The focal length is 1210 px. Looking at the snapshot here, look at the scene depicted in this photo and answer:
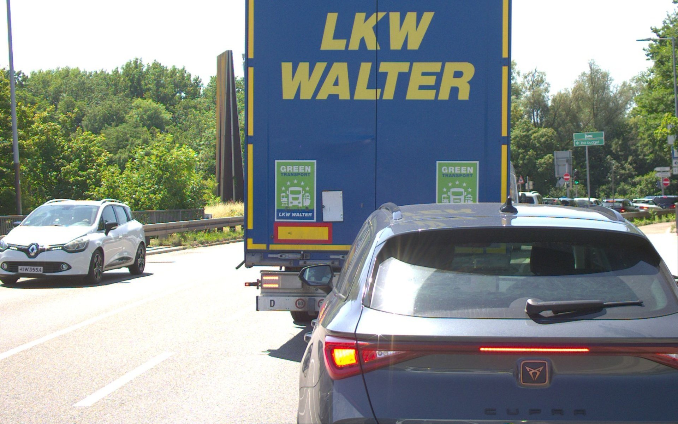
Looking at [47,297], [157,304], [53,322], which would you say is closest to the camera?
[53,322]

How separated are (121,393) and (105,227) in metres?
12.5

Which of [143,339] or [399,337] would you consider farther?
[143,339]

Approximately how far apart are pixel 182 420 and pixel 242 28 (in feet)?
15.4

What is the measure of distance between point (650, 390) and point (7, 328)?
433 inches

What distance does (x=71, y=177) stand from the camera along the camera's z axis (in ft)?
152

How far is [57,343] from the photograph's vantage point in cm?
1242

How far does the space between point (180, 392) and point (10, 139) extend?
83.5 feet

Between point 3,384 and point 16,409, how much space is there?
1150 mm

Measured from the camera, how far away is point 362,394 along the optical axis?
4252 millimetres

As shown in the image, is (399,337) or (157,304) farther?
(157,304)

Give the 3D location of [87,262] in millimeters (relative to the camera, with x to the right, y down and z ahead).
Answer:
(-4254, 935, 20664)

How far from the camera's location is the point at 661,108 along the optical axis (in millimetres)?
61506

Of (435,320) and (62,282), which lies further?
(62,282)

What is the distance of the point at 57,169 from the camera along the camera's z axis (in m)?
46.4

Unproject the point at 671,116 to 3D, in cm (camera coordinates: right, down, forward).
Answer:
(1630, -442, 5889)

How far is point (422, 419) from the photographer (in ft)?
13.5

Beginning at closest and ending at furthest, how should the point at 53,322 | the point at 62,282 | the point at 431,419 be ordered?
the point at 431,419
the point at 53,322
the point at 62,282

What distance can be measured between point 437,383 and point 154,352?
25.5 feet

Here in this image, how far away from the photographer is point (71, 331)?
13362mm

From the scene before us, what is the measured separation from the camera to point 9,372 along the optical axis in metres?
10.2

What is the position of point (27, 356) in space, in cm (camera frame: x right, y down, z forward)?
(-291, 139, 1137)

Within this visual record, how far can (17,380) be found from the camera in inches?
386
